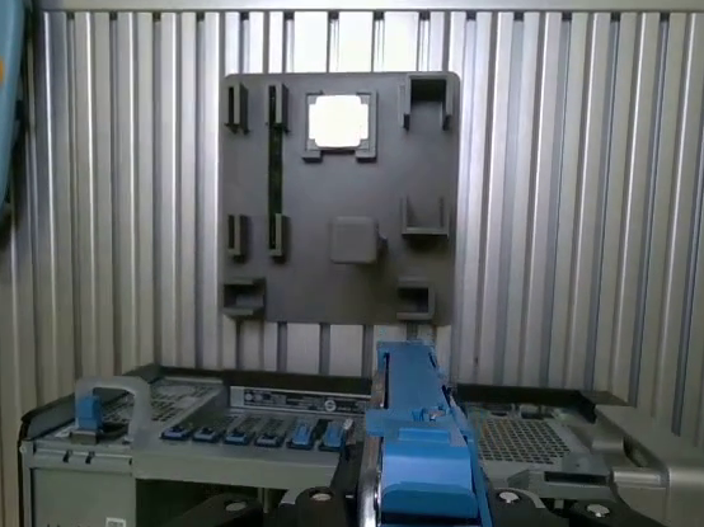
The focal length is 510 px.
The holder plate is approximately 20.6 cm in width.
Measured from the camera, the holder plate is 44.6 cm away.
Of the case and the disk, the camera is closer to the disk.
